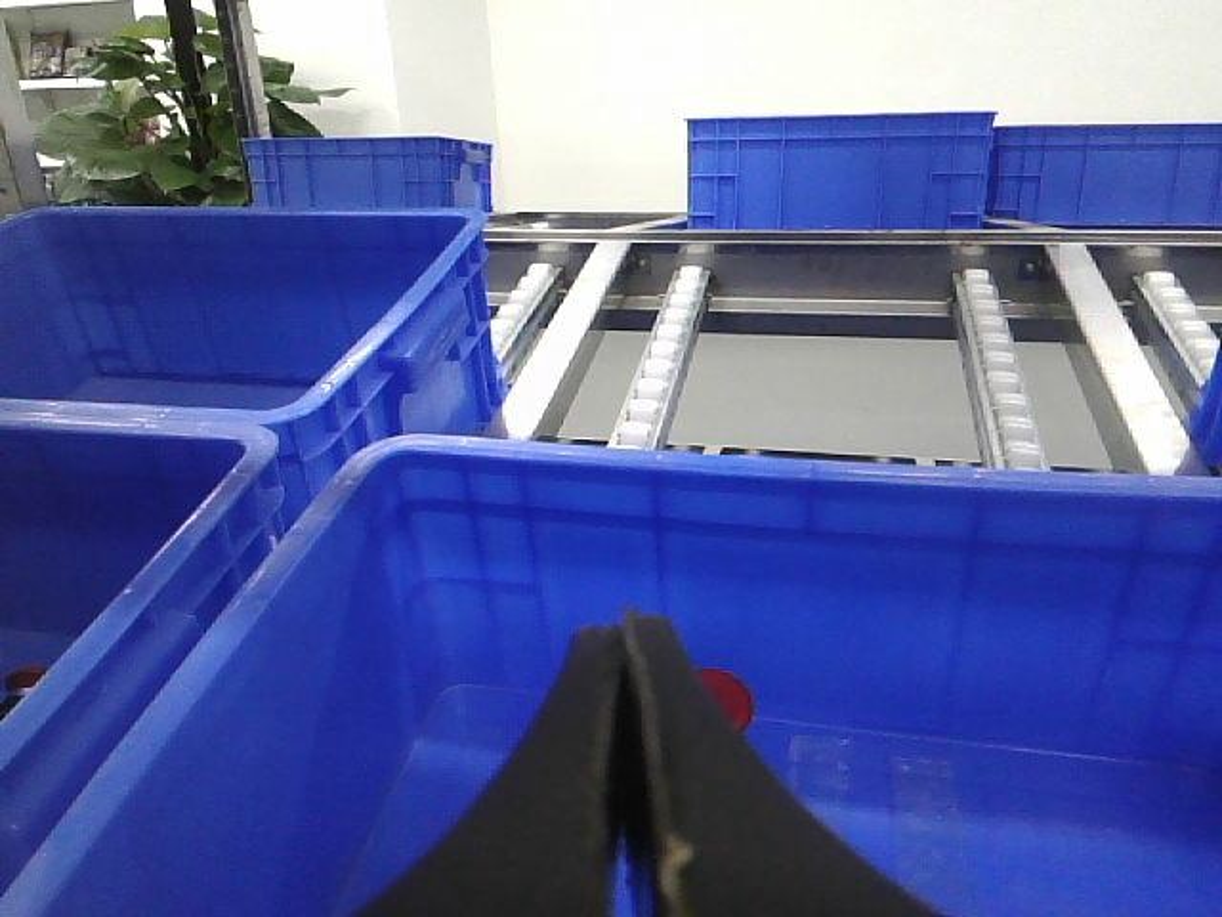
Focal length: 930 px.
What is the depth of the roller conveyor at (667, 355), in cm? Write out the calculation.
Physical size ≈ 4.4 cm
Opposite edges: (646, 347), (691, 364)
Size in the image = √((691 - 646)² + (364 - 347)²) = 48 px
Distance = focal length · physical size / size in the image = 930 · 4.4 / 48 = 85.3 cm
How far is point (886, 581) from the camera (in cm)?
41.6
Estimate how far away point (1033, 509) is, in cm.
38.1
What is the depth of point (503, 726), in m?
0.487
